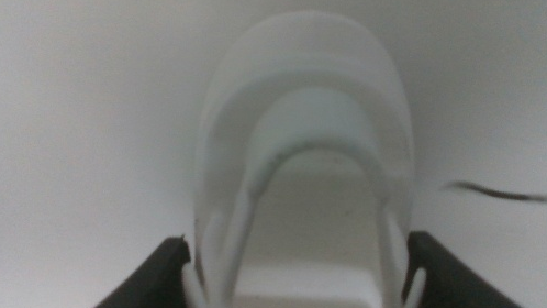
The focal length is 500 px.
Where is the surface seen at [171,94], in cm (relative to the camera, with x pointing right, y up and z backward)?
(-2.9, 1.7, -14.2)

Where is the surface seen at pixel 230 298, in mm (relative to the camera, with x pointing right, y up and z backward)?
(-11, -35, -121)

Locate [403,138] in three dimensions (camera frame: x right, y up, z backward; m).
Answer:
(0.038, 0.005, -0.144)

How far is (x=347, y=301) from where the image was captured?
0.435 ft

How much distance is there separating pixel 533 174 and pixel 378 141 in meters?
0.05

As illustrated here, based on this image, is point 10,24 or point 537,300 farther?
point 537,300

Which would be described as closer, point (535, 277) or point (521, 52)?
point (521, 52)

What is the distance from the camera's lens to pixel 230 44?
138 millimetres

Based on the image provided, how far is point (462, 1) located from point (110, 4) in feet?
0.32

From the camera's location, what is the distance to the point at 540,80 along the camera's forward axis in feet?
0.47

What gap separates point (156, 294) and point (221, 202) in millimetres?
48

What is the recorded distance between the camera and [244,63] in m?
0.14

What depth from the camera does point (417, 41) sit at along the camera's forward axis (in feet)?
0.46

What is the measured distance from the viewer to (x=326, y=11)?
0.14 meters

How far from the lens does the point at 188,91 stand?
0.14 meters

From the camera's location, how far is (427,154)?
0.15m

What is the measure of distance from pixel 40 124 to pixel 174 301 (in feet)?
0.24

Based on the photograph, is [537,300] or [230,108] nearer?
[230,108]

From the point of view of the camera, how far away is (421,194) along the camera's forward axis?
0.15 metres

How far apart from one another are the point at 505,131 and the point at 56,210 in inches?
5.42

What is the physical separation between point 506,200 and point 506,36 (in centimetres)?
5.1
